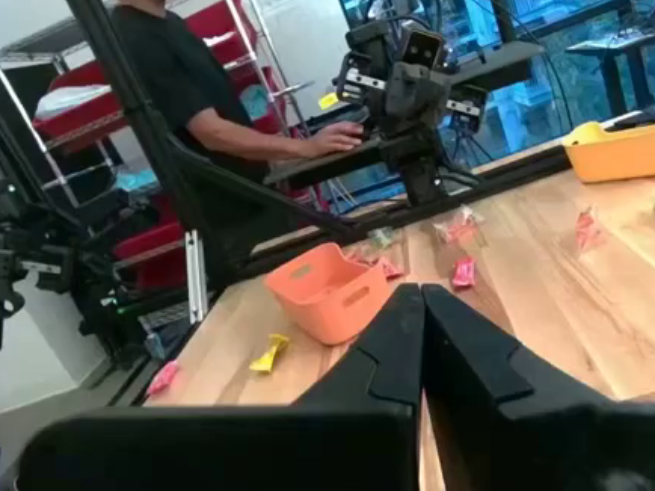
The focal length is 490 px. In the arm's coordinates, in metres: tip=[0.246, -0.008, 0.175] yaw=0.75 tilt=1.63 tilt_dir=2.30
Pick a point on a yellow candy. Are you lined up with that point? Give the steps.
Yellow candy: pixel (264, 363)
Where the gripper would land if lowered vertically: below the image
Error right in the image ≈ -0.201 m
Error up in the image ≈ 0.343 m
Image right, in the arm's axes = (cos(yaw), sin(yaw)) = (cos(0.75), sin(0.75)) = (0.732, 0.682)
Image up, in the arm's axes = (-sin(yaw), cos(yaw)) = (-0.682, 0.732)
Move = error right × image right + error up × image up = -0.201 × (0.732, 0.682) + 0.343 × (-0.682, 0.732) = (-0.381, 0.114) m
Goal = tip + move = (0.246, -0.008) + (-0.381, 0.114) = (-0.135, 0.106) m
Distance to move = √((-0.381)² + 0.114²) = 0.398 m
Lined up (within 0.02 m)? 0.398 ≥ 0.02, so no
